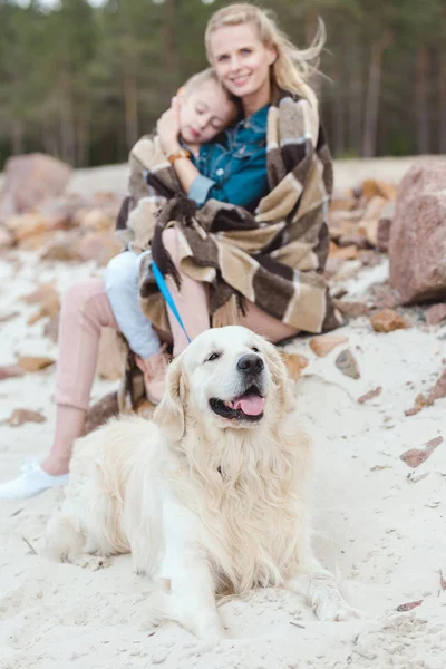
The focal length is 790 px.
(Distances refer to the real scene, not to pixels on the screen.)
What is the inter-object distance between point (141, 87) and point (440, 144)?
383 inches

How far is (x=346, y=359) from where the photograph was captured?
3.87 meters

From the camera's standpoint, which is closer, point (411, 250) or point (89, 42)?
point (411, 250)

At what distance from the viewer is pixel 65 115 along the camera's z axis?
27.1 m

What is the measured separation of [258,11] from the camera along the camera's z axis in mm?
3764

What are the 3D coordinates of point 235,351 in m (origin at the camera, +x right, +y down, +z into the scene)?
(0.04, 0.05, 2.44)

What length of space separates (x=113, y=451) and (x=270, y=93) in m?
1.97

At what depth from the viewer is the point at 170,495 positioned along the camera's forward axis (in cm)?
255

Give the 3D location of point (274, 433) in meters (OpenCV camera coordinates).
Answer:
(0.17, 0.32, 2.58)

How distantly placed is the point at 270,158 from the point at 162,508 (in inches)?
71.2

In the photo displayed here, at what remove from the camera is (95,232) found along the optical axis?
305 inches

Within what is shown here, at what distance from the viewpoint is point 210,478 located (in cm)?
252

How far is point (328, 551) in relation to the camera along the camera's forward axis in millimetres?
2711

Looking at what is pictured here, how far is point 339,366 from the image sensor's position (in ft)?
12.7

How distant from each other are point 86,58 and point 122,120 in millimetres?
2558

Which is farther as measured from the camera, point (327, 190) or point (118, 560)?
point (327, 190)

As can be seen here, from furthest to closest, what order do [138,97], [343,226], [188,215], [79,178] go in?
[138,97] > [79,178] > [343,226] > [188,215]

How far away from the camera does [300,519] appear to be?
8.46 feet

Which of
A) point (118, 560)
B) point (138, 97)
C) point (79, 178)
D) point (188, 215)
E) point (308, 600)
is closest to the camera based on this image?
point (308, 600)

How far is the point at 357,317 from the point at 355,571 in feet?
6.26

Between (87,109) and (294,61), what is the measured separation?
25100 mm

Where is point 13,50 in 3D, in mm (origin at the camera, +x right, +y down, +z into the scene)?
(-7448, -10109, 28109)

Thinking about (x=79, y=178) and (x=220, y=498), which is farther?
(x=79, y=178)
